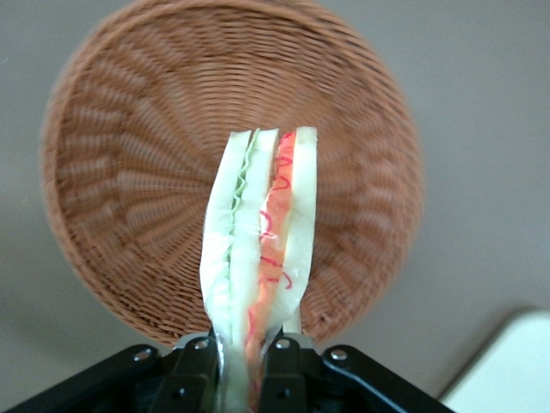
Do you think the sandwich at (258, 232) or the basket at (120, 198) is closer to the camera?
Answer:
It looks like the sandwich is nearer.
Estimate depth: pixel (136, 197).
Answer:
The depth is 30.4 cm.
Depth to pixel (210, 177), please.
Answer:
Its depth is about 29.9 cm.
i need the depth for pixel (115, 299)
Answer:
28.5 cm, roughly.
What's the z-distance of pixel (260, 119) from the camera?
Answer:
Depth: 28.3 cm.
What's the length of the vector from the sandwich at (258, 232) to the basket at (120, 198)?
Answer:
Close to 21.8 cm.
how far away is pixel (345, 161) from the camera in this shot
Answer:
It's 28.5 cm away.
